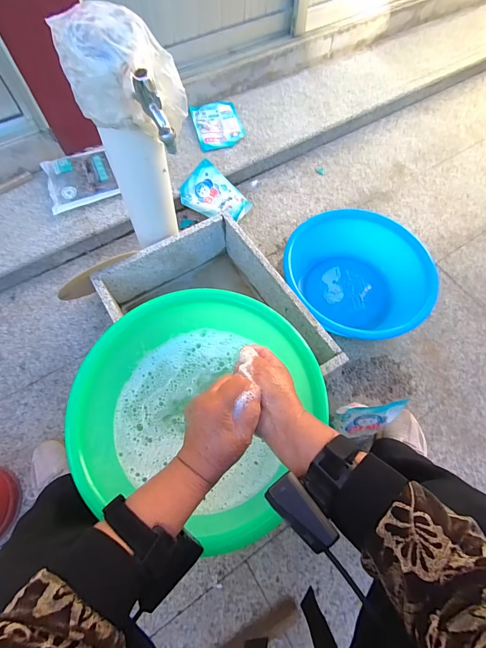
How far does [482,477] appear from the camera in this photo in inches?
28.60

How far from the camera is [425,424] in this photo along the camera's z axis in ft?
2.553

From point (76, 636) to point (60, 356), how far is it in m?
0.699

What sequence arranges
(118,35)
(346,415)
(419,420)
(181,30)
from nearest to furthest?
(118,35), (346,415), (419,420), (181,30)

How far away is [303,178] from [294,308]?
2.024 feet

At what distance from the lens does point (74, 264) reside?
926mm

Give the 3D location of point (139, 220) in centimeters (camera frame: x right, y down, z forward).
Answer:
(-24.3, -24.3, 74.7)

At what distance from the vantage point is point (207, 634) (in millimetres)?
599

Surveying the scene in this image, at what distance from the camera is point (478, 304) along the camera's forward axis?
3.022ft

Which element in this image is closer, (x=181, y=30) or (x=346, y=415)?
(x=346, y=415)

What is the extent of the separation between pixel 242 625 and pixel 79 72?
967mm

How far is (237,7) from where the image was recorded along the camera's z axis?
3.214 ft

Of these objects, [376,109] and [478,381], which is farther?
[376,109]

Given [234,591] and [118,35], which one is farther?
[234,591]

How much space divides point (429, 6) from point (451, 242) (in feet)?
3.674

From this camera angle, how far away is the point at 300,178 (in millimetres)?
1106

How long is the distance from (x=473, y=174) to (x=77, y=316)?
1398mm

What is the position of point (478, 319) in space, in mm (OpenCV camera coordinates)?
(663, -12, 897)

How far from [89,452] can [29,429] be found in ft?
1.259

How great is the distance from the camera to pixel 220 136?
41.38 inches

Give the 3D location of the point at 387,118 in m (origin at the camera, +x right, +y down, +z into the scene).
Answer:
(0.560, -0.801, 1.240)

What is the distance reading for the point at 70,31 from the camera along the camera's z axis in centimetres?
43.2

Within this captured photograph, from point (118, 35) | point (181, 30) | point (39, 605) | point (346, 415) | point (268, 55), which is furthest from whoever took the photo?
point (268, 55)
